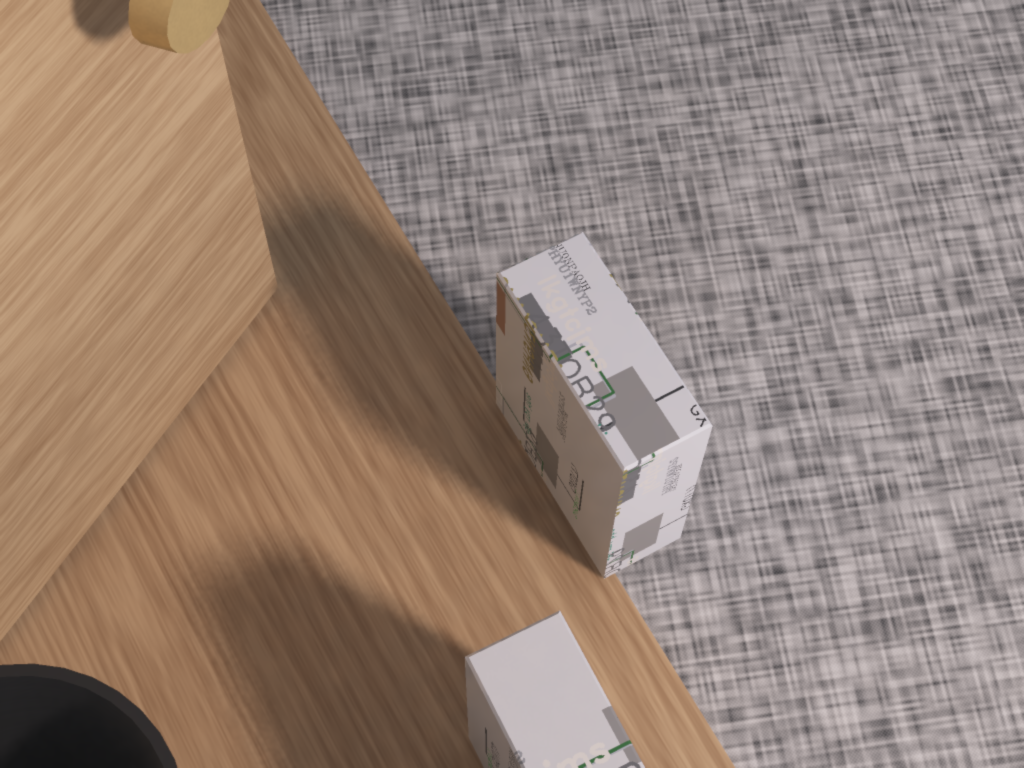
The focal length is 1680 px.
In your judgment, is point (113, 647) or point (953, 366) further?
point (953, 366)

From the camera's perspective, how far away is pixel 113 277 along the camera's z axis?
46.3cm

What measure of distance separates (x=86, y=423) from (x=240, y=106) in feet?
0.528

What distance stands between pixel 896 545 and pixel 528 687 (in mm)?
165

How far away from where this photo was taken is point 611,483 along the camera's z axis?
46.8 centimetres

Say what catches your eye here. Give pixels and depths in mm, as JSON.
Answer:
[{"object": "box", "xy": [596, 404], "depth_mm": 459}]

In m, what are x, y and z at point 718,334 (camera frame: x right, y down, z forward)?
(0.070, -0.017, 0.571)

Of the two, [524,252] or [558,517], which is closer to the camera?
[558,517]

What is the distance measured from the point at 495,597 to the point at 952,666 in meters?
0.143

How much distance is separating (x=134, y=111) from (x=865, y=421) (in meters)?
0.262

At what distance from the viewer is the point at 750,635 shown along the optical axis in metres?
0.525

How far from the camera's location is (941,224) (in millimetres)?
591

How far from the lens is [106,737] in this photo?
42.7 cm

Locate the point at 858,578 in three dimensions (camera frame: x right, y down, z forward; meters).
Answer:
(0.110, 0.062, 0.534)

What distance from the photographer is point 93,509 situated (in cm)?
52.9

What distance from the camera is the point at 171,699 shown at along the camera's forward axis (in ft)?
1.681

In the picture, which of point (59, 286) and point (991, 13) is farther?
point (991, 13)

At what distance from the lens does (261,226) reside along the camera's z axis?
533mm
